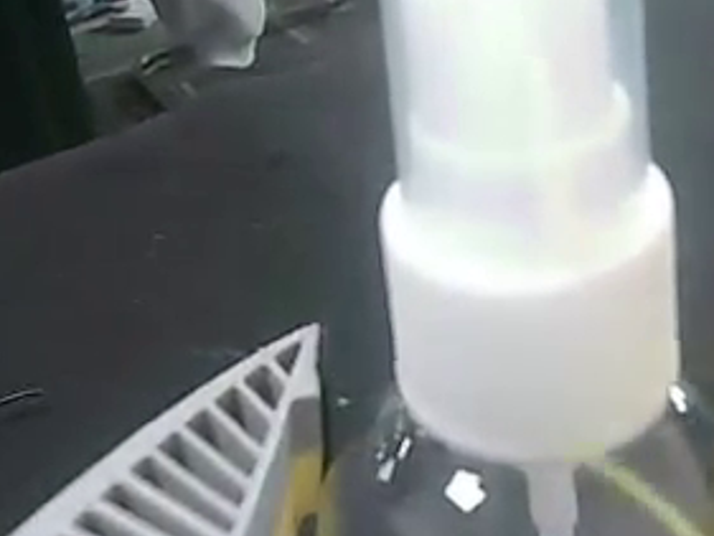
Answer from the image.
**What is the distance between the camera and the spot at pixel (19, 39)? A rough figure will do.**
141 centimeters.

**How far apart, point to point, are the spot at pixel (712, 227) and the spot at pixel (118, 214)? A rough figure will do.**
16 centimeters.

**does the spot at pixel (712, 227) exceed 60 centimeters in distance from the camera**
No.

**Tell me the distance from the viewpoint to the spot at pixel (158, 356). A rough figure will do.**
27 centimeters.

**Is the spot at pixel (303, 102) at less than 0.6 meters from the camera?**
Yes.

